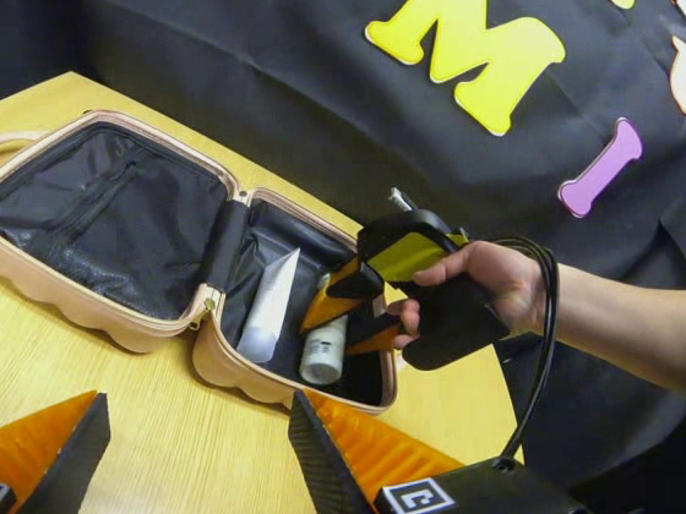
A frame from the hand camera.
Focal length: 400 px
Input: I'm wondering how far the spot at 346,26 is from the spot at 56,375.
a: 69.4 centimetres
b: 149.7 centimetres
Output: a
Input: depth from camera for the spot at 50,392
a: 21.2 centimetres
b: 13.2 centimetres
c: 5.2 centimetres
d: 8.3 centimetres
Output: a
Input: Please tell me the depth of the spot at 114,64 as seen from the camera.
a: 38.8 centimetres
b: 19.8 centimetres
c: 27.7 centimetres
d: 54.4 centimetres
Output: d
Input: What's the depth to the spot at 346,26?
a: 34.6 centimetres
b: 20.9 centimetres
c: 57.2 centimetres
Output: c
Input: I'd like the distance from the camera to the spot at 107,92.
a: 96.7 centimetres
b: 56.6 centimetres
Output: b
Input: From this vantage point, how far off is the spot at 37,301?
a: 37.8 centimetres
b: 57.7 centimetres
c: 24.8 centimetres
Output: c
